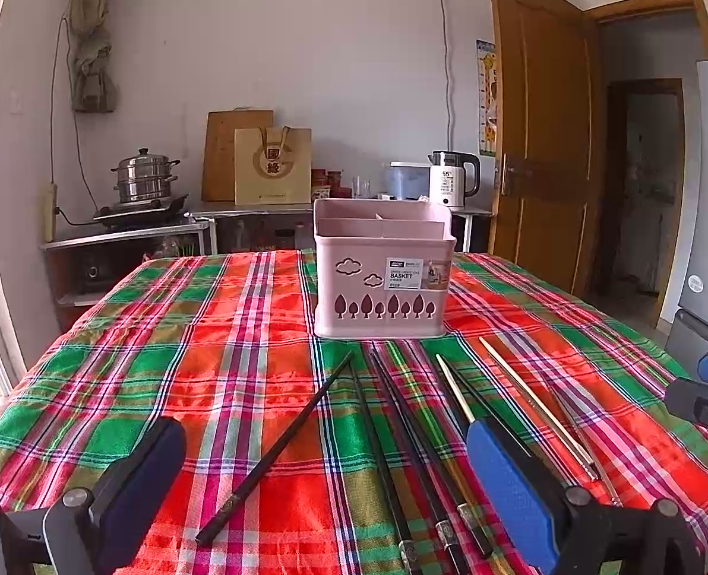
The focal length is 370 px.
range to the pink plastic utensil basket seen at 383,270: 14.6 inches.
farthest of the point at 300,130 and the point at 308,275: The point at 300,130.
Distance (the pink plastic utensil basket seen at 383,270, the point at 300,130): 46.9 inches.
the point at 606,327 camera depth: 16.5 inches.
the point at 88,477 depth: 6.7 inches.
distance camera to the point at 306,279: 22.4 inches.
